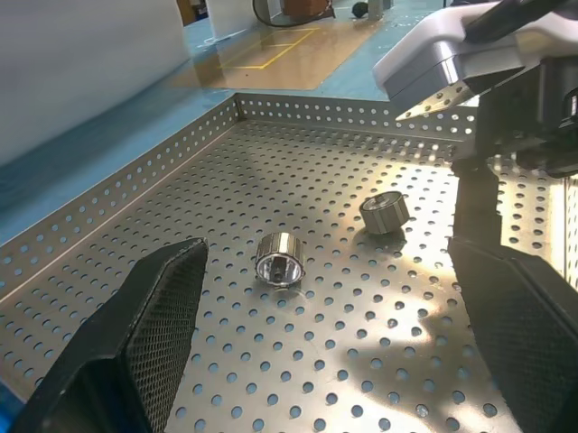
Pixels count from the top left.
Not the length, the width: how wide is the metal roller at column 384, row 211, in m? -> 0.033 meters
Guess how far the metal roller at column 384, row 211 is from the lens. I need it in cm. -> 26.6 centimeters
